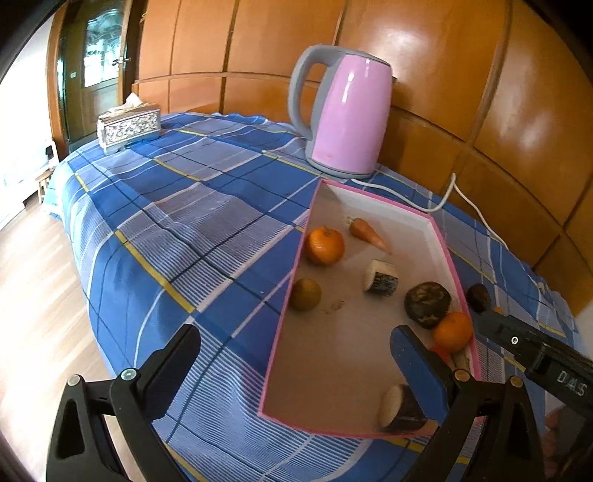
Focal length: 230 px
measured distance the blue plaid cloth at pixel (178, 230) to the green fruit at pixel (305, 295)	16 cm
measured distance the tissue box at pixel (128, 126) to the pink kettle at pixel (345, 119)	49 cm
measured distance the tray at pixel (443, 245) to the carrot at pixel (369, 233)	11 cm
